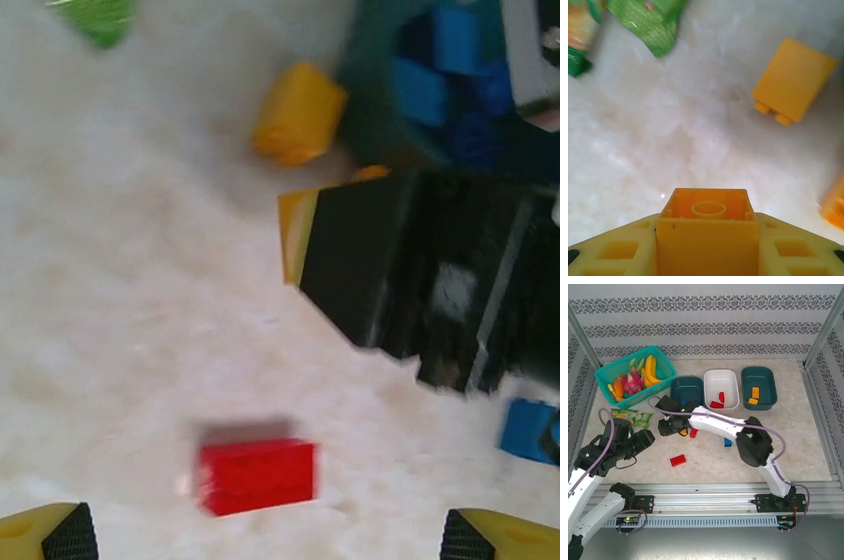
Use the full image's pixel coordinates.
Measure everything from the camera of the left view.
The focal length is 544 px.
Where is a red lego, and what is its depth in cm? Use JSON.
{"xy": [256, 475], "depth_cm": 28.3}
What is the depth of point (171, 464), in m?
0.283
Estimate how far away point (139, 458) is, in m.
0.275
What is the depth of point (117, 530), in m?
0.270
